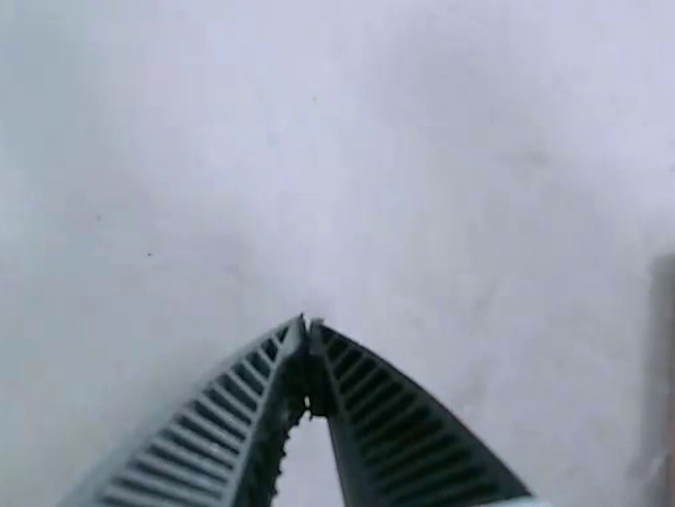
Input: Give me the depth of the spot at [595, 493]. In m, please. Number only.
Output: 0.150
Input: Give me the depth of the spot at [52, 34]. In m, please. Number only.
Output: 0.182
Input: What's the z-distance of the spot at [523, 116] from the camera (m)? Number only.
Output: 0.170
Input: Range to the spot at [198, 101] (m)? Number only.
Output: 0.175
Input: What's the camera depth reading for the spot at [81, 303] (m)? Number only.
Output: 0.165
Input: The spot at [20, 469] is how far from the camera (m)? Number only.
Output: 0.157
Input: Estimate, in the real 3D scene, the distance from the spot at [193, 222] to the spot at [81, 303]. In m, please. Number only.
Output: 0.037
